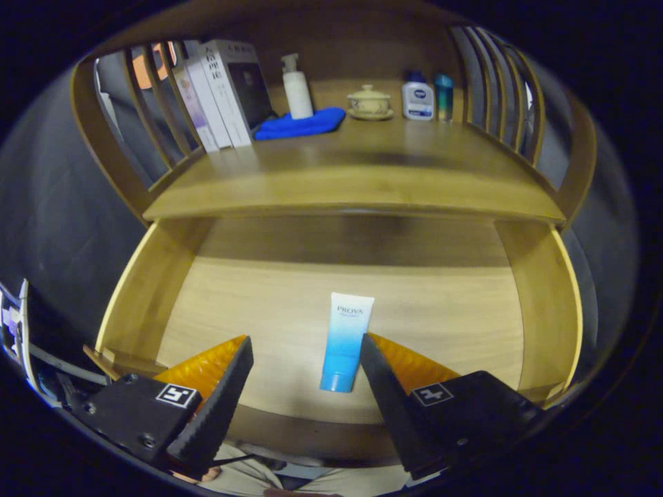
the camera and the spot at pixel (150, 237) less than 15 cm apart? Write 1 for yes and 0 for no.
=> 0
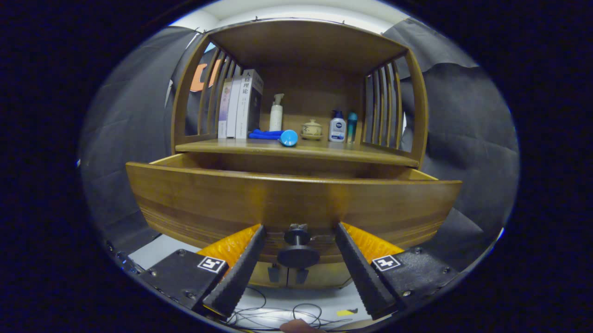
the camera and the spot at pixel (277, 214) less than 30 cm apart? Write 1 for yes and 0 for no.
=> 1
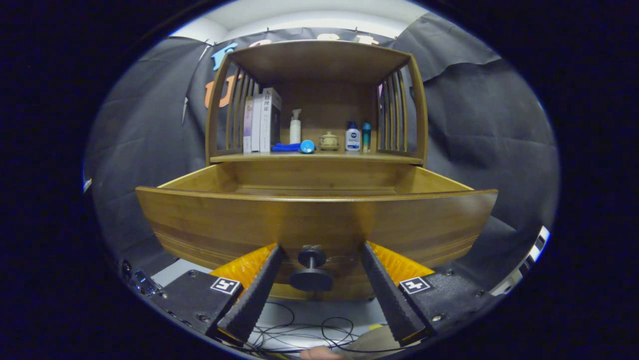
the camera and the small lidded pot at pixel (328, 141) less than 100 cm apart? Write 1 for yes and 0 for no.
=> 1
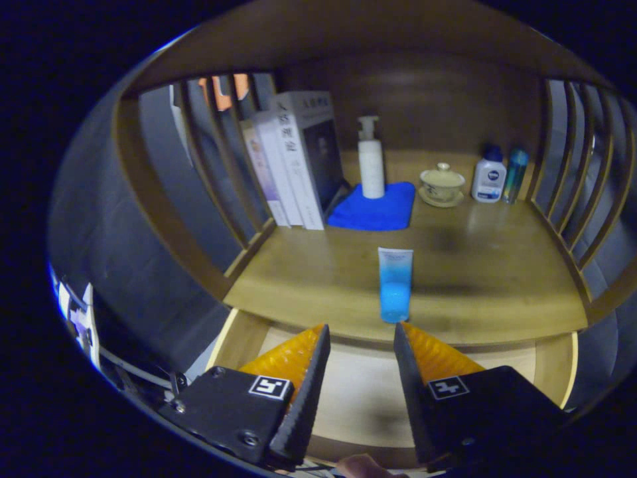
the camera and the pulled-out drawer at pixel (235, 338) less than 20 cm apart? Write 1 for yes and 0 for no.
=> 0
